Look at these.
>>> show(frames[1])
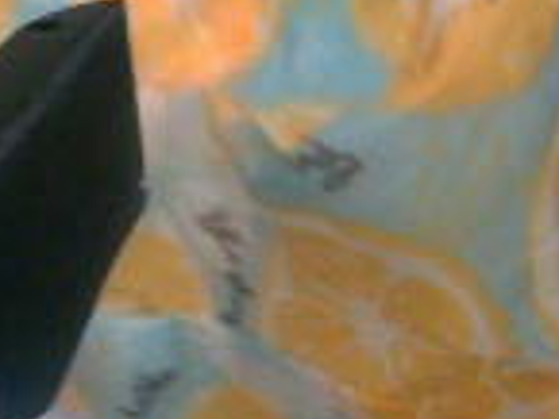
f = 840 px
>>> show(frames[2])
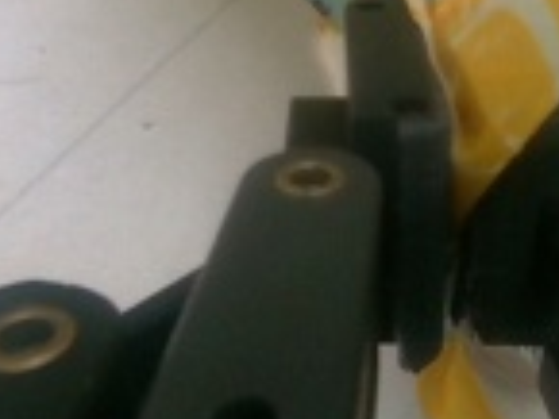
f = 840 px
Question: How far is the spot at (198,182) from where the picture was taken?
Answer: 7.5 in

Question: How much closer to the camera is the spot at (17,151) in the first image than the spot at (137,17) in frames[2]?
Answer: 4.7 in

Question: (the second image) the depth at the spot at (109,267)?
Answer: 7.2 in

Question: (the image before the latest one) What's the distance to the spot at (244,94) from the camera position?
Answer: 7.9 in

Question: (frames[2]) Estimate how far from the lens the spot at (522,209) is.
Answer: 3.5 in

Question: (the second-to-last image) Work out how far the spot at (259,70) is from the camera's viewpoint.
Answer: 8.0 in

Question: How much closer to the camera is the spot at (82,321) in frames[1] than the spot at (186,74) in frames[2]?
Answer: 3.9 in

